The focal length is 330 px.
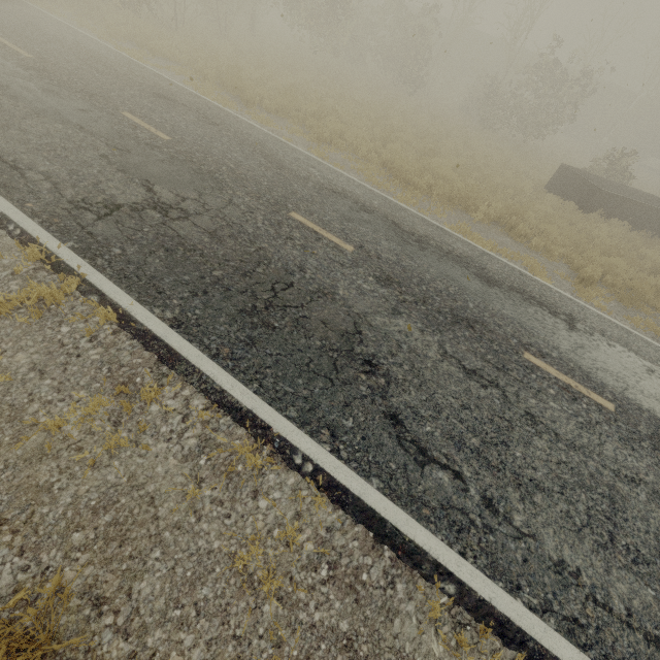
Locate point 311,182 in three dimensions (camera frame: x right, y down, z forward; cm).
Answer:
(-44, -362, 807)

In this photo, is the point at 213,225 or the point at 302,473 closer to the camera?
the point at 302,473

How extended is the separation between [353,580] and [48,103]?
10.1 meters

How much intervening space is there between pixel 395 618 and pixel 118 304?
4.37 metres

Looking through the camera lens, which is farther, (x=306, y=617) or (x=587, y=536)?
(x=587, y=536)

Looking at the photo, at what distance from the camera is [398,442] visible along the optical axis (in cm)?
375

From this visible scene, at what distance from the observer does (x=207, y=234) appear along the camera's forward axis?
212 inches

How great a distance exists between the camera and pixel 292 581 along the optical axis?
278 centimetres

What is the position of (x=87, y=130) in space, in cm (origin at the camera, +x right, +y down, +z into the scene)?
(-488, -401, 662)

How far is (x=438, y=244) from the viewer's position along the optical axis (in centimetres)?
767

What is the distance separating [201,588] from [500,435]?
362 cm

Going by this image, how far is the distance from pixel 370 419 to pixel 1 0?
18.8 metres

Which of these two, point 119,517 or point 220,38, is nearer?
point 119,517

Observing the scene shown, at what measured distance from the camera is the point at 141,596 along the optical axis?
97.0 inches

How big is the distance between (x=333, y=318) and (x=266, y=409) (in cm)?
177

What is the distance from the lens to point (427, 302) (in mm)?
5750

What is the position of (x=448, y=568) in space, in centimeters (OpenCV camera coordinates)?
(109, 220, 304)

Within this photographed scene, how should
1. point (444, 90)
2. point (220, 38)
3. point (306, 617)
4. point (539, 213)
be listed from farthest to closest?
point (444, 90) → point (220, 38) → point (539, 213) → point (306, 617)

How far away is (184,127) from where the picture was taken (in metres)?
8.11

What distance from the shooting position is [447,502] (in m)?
3.44

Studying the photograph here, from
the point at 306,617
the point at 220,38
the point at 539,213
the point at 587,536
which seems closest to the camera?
the point at 306,617

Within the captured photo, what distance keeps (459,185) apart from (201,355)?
10.4 m

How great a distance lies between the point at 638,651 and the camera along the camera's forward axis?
2.98 metres
